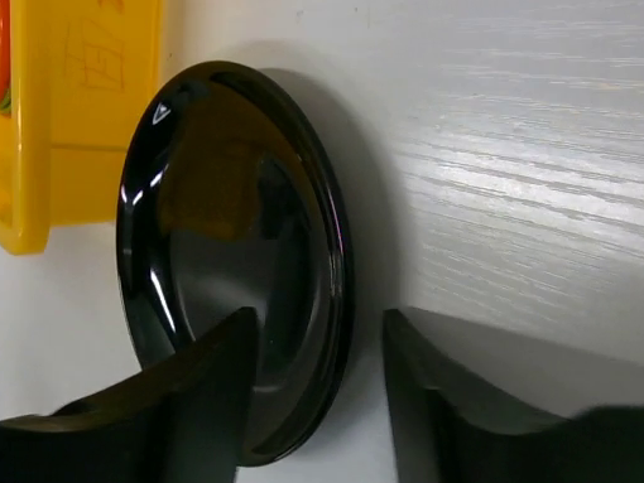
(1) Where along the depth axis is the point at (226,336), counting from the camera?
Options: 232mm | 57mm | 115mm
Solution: 115mm
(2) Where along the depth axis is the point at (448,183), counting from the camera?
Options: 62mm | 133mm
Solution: 133mm
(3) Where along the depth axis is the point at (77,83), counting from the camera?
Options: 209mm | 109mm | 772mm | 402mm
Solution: 209mm
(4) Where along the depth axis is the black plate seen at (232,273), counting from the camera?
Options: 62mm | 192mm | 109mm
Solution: 192mm
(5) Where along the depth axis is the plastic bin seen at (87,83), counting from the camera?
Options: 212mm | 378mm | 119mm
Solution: 212mm
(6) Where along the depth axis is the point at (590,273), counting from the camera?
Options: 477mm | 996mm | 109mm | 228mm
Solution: 109mm
